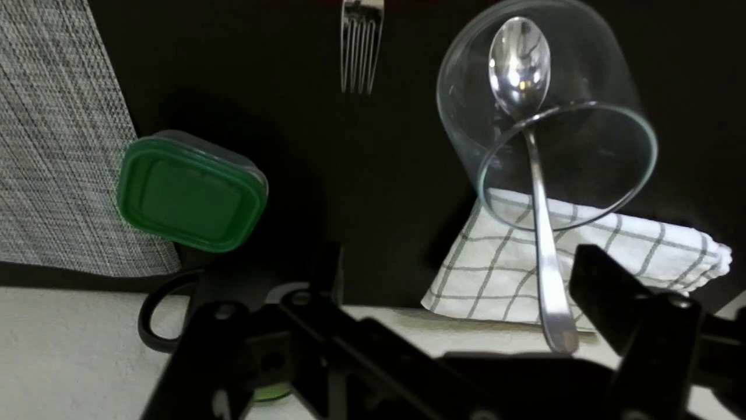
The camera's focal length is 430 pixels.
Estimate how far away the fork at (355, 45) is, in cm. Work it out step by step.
Actual size ≈ 2.3 cm
Opposite edges: (340, 45), (379, 47)
Apparent size = sqrt((379 - 340)^2 + (47 - 45)^2) = 39 px
Depth = focal length * actual size / apparent size = 430 * 2.3 / 39 = 25.4 cm
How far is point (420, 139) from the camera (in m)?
0.30
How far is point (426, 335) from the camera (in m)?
0.45
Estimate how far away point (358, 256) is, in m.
0.39
